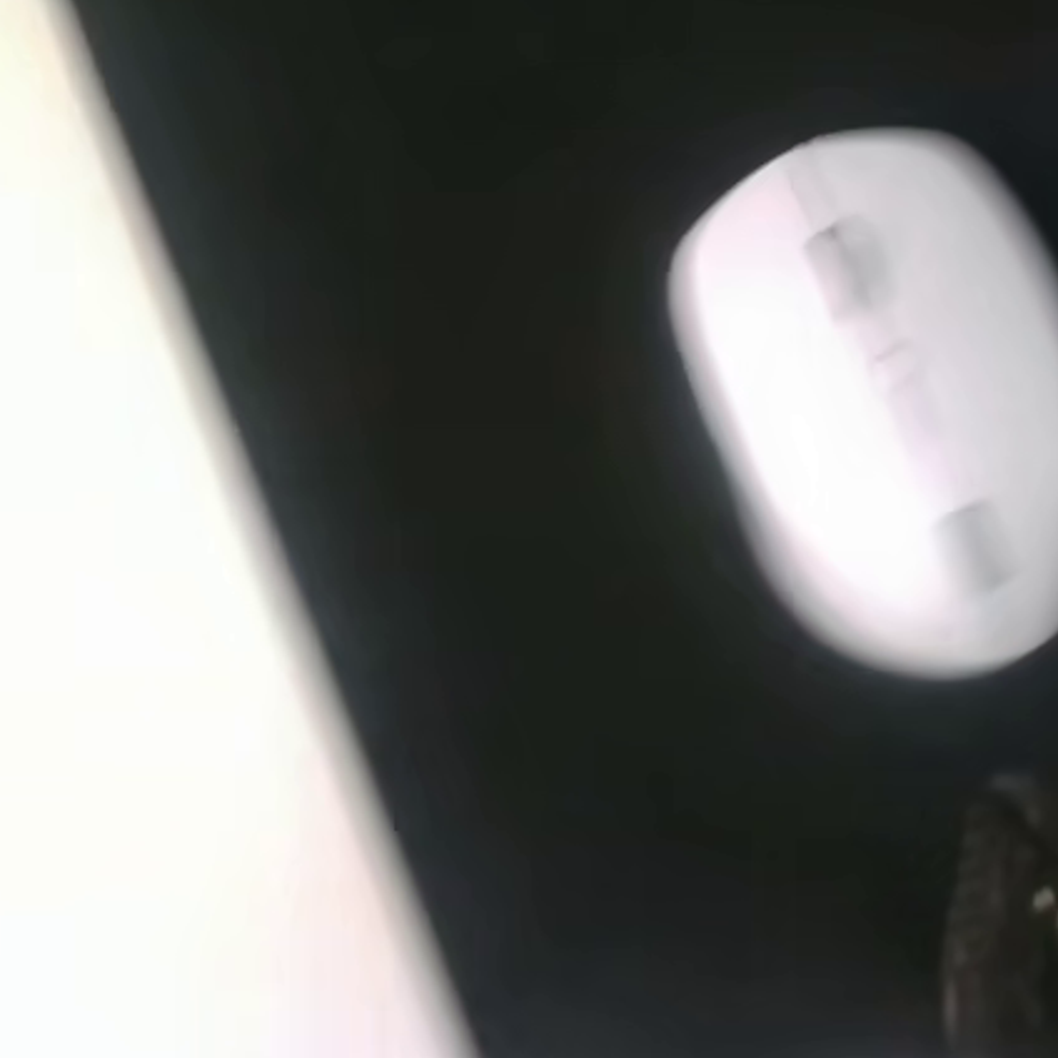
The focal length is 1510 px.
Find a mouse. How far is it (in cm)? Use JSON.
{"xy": [879, 335], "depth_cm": 25.9}
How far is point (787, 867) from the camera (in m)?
0.305
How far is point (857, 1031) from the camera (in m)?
0.310
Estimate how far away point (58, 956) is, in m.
0.334
